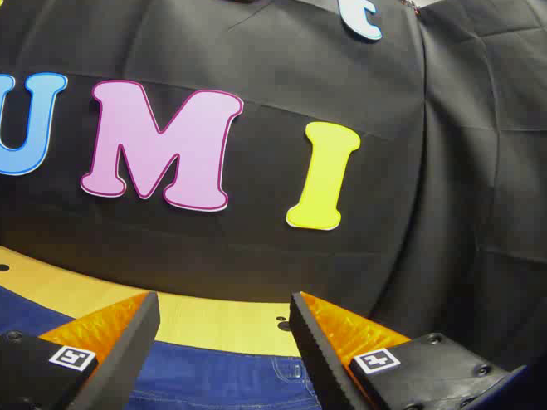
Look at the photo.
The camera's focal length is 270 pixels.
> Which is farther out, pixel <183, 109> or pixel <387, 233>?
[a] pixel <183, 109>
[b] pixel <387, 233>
b
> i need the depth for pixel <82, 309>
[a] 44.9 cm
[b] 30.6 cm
a
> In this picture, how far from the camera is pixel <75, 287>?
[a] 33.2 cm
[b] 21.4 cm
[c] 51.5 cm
c
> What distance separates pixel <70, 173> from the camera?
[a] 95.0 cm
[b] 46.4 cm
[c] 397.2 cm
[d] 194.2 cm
b
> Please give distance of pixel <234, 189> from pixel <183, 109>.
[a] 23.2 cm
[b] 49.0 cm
a
